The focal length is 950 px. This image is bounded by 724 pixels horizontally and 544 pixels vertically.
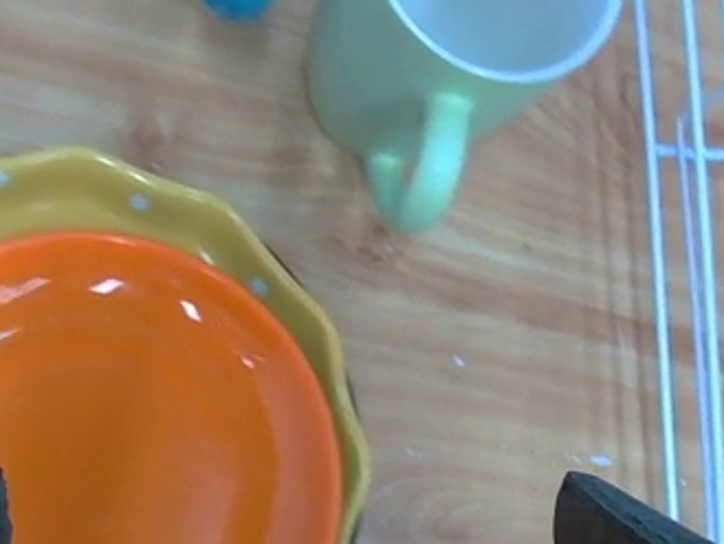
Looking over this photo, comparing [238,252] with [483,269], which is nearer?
[238,252]

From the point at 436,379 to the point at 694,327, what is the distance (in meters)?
0.119

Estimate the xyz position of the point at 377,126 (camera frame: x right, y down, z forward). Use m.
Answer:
(0.005, -0.048, 0.328)

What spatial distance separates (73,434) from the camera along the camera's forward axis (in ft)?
0.905

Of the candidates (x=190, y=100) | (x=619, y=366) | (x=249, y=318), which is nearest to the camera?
(x=249, y=318)

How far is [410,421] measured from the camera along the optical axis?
13.90 inches

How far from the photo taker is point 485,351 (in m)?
0.370

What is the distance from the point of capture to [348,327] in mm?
354

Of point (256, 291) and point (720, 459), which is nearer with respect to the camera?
point (256, 291)

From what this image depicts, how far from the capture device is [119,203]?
1.000 feet

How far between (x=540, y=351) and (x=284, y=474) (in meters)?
0.133

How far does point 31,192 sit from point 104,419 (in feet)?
0.249

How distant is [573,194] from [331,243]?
4.22 inches

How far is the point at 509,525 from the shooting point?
1.168 ft

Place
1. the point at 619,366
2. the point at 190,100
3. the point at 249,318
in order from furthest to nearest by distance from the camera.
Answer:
the point at 619,366 > the point at 190,100 > the point at 249,318

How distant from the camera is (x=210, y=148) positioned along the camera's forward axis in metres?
0.354

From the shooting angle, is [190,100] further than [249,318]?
Yes

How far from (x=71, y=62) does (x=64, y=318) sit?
113mm

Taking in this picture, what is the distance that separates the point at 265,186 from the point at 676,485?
202 mm

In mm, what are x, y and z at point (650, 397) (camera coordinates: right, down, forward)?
(116, 51, 389)

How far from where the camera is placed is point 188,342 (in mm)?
289

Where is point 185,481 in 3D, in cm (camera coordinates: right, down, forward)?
(-5.4, 6.4, 28.4)

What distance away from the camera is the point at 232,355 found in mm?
292
